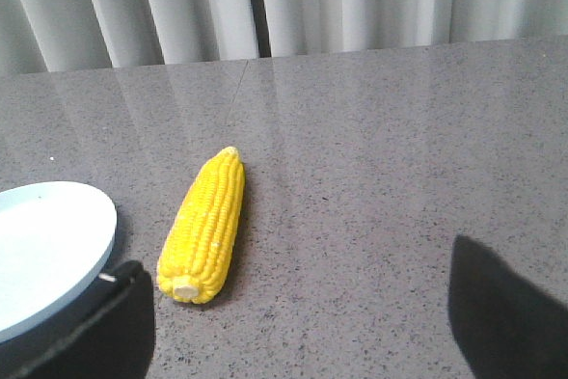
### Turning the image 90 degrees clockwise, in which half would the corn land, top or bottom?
Top

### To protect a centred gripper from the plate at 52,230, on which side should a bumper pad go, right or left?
Left

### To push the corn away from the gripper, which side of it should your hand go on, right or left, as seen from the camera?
Right

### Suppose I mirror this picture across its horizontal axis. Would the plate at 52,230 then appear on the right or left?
Left

